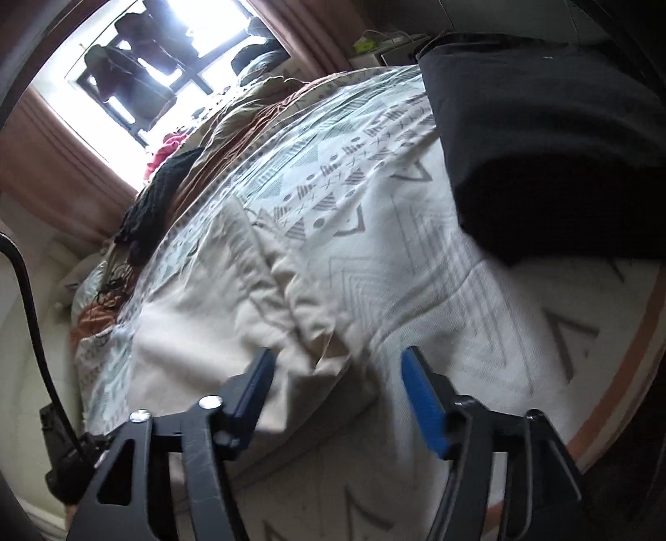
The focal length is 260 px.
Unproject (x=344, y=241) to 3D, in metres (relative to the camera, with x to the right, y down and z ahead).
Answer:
(0.007, -0.039, 0.224)

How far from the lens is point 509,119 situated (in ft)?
0.307

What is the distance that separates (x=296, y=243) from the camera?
0.878ft

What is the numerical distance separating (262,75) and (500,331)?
170.0cm

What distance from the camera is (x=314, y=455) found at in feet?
0.458

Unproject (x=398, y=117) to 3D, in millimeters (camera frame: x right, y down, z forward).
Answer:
(88, -243, 303)

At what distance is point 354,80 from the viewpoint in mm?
555

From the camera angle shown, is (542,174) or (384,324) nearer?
(542,174)

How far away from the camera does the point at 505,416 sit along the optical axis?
0.218ft

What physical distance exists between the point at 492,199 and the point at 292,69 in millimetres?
1648

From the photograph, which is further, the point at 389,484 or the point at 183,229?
the point at 183,229

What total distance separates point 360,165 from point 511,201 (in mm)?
217

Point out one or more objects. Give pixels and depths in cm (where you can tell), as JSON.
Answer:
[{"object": "dark folded garment", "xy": [554, 137]}, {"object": "bedspread", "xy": [437, 266], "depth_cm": 16.4}]

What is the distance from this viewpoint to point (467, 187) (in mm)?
104

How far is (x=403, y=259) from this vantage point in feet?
0.589

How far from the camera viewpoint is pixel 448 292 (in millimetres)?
152

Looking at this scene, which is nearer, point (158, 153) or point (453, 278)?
point (453, 278)

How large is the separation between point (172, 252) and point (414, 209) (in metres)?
0.636
